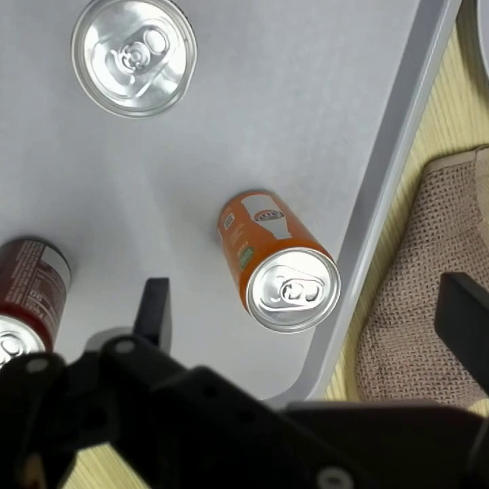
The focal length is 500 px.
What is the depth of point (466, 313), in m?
0.142
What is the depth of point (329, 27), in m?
0.323
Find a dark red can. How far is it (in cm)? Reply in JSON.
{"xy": [17, 288], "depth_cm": 27.8}
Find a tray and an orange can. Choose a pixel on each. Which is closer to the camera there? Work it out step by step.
Tray: pixel (159, 183), depth ≈ 34.7 cm
Orange can: pixel (261, 237), depth ≈ 28.3 cm
Compare the depths: 28.3 < 34.7
Closer to the camera: orange can
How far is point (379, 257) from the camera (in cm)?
39.6
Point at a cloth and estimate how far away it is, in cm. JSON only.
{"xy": [413, 298], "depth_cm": 37.0}
